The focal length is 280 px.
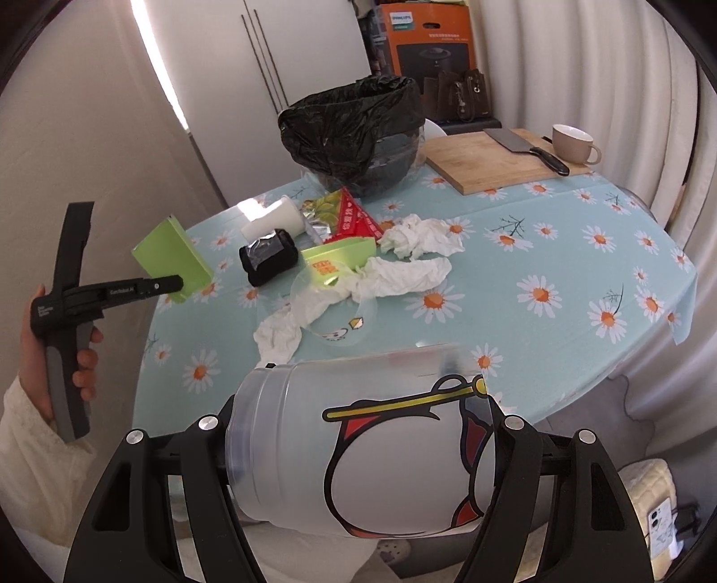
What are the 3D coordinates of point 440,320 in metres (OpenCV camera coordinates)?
(0.088, 0.024, 0.285)

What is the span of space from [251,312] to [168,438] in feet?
0.976

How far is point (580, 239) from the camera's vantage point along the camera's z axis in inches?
12.00

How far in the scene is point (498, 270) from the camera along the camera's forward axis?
1.010ft

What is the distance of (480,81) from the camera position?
0.830m

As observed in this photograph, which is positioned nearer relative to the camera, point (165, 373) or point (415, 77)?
point (165, 373)

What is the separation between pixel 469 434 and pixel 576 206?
49.9 cm

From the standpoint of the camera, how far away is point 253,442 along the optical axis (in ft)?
0.219

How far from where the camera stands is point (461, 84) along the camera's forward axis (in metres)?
0.810

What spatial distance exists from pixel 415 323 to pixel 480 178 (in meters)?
0.310

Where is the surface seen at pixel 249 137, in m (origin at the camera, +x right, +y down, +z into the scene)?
(-0.569, -0.851, 1.202)

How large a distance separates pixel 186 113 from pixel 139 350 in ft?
3.976

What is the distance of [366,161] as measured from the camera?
36.3 cm

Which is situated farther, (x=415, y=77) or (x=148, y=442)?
(x=415, y=77)

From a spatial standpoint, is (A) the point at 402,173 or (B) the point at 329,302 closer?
(B) the point at 329,302

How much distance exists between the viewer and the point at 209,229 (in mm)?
553

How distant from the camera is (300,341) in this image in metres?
0.307

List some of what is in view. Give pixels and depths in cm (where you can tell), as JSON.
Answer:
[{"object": "orange box", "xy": [429, 40]}, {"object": "frosted cartoon cup", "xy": [358, 448], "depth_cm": 6.1}, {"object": "black-lined bin", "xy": [353, 125], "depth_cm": 32.7}, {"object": "red wrapper", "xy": [356, 218], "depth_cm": 37.8}]
